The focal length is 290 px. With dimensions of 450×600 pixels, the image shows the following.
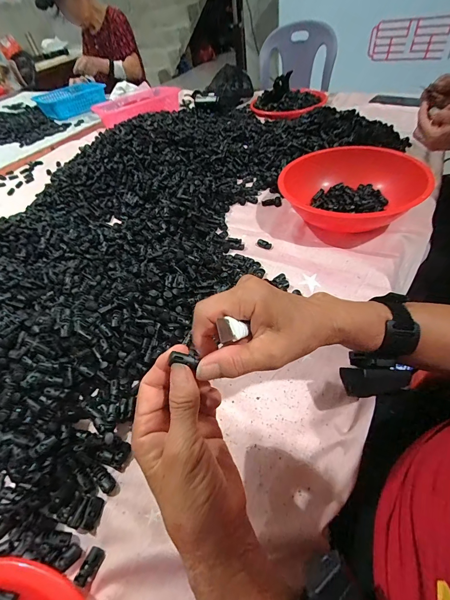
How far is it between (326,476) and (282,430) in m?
0.06

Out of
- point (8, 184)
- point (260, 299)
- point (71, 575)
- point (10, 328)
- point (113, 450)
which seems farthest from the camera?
point (8, 184)

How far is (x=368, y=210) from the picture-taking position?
1.768ft

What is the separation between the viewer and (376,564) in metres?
0.23

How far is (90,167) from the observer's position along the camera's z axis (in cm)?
71.7

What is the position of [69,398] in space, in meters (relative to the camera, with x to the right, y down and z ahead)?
(-0.193, 0.122, 0.361)

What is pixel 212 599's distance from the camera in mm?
174

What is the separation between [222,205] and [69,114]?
1019mm

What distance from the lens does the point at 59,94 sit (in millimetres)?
1270

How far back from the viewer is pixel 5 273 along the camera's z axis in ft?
1.66

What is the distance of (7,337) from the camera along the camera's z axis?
38.6 cm

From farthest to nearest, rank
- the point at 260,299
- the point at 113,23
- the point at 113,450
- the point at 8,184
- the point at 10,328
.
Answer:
the point at 113,23 > the point at 8,184 > the point at 10,328 > the point at 113,450 > the point at 260,299

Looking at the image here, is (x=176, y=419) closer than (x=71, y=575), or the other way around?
(x=176, y=419)

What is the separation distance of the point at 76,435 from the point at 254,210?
503 mm

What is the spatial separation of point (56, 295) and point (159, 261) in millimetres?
180

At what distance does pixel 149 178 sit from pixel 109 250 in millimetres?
205

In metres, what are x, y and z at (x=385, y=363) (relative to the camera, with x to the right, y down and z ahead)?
(0.163, 0.065, 0.297)

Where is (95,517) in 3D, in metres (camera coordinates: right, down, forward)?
(-0.129, 0.216, 0.289)

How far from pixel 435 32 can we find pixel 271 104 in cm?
128.2

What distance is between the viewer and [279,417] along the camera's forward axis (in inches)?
13.19

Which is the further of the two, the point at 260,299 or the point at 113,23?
the point at 113,23

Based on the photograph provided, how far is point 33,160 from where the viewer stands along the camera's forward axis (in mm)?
914

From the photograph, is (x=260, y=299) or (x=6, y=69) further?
(x=6, y=69)
